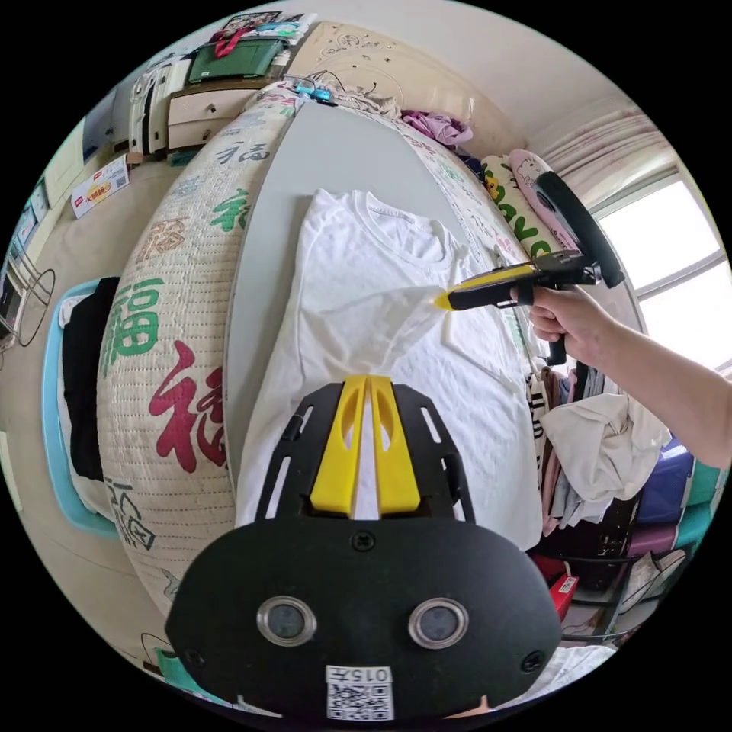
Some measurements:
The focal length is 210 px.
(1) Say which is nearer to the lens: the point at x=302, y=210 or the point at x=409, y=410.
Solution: the point at x=409, y=410
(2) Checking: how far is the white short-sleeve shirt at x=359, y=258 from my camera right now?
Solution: 23.4 centimetres
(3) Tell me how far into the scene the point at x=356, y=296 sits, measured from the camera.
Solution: 21.8 centimetres
